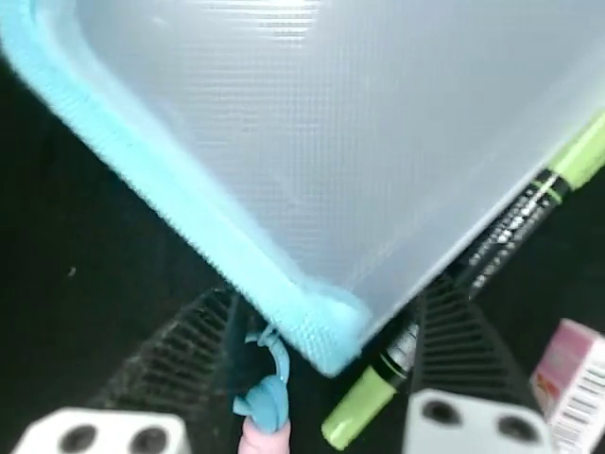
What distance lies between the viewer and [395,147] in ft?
0.421

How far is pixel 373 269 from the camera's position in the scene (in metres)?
0.132

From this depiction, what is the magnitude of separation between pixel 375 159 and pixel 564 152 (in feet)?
0.173

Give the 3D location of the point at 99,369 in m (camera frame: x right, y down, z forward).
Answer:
(-0.062, 0.047, 0.135)

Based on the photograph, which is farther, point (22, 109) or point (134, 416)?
point (22, 109)

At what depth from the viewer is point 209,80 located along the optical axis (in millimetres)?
125

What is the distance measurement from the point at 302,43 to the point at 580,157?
8.4cm

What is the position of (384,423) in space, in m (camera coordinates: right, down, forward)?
(0.029, 0.066, 0.141)

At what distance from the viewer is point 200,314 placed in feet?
0.348

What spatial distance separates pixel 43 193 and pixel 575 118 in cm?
15.8

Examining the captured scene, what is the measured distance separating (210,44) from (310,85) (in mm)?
31

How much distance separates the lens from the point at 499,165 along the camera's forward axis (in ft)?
0.422

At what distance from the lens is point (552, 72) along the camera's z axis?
4.97 inches

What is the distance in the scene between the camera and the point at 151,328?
13.4cm

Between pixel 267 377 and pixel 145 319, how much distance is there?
0.137 ft

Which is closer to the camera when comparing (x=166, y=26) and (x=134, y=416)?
(x=134, y=416)

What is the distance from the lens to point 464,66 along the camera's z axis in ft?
0.412

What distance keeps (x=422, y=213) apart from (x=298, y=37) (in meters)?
0.063

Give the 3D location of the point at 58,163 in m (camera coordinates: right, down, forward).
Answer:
(-0.070, -0.017, 0.127)

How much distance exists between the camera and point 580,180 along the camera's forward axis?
0.398ft
